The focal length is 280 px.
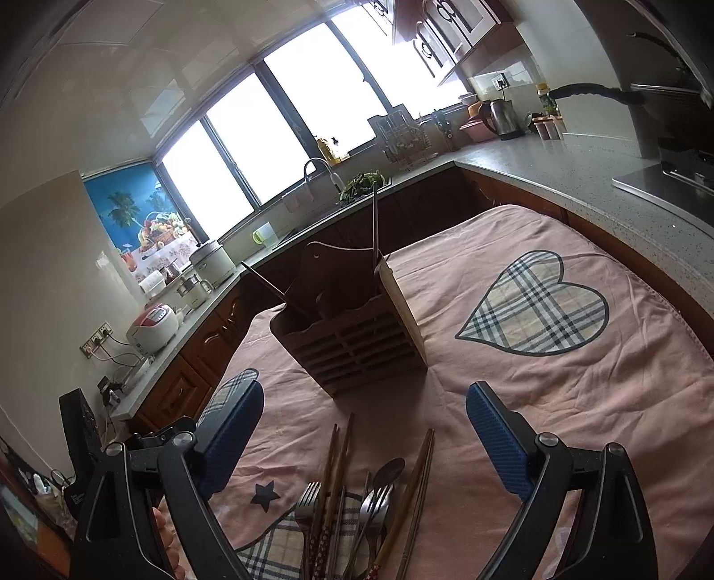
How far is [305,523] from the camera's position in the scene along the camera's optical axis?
21.5 centimetres

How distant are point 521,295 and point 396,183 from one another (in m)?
1.20

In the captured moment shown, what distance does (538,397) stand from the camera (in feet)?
0.69

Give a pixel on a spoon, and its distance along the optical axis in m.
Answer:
(389,472), 0.231 m

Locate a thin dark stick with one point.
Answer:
(267, 283)

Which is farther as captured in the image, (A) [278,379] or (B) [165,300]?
(B) [165,300]

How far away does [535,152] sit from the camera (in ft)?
2.23

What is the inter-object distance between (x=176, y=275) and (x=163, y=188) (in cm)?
101.7

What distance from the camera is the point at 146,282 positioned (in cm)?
148.4

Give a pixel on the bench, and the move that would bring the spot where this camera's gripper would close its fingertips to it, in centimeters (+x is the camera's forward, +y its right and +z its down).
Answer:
[558, 402], offset (6.4, 17.7, 5.1)

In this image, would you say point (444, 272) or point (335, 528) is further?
point (444, 272)

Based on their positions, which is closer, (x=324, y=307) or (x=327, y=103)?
(x=324, y=307)

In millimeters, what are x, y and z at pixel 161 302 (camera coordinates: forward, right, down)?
(1501, -1363, -26)

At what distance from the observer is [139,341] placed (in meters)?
1.11

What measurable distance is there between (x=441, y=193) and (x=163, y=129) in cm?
243.1

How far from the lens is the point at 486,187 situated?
2.952 ft

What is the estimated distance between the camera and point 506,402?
0.23 m

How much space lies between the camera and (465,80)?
4.677ft

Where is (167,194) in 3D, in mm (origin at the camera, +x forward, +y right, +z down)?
(1986, -1883, -1076)

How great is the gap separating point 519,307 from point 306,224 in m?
1.73
